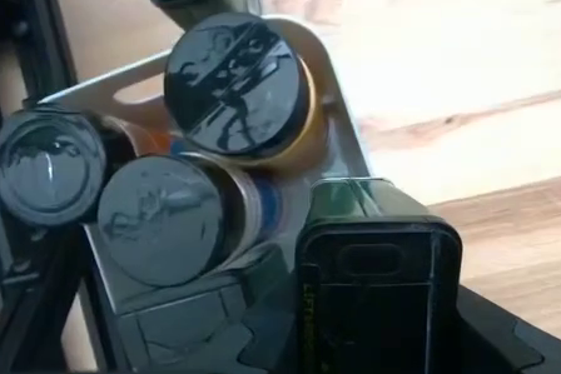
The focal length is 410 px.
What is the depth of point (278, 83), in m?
0.126
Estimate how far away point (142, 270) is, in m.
0.134
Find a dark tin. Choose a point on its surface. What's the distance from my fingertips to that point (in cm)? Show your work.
Where the fingertips would meet: at (361, 287), depth ≈ 11.0 cm
Dark tin: at (236, 76), depth ≈ 12.7 cm
Ahead = object depth − fingertip depth = 12.7 − 11.0 = 1.7 cm
Right of the fingertips ≈ -3.8 cm
Down from the fingertips ≈ -6.3 cm
Straight-line distance = √(ahead² + right² + down²) = √(1.7² + (-3.8)² + (-6.3)²) = 7.6 cm
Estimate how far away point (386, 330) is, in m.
0.077
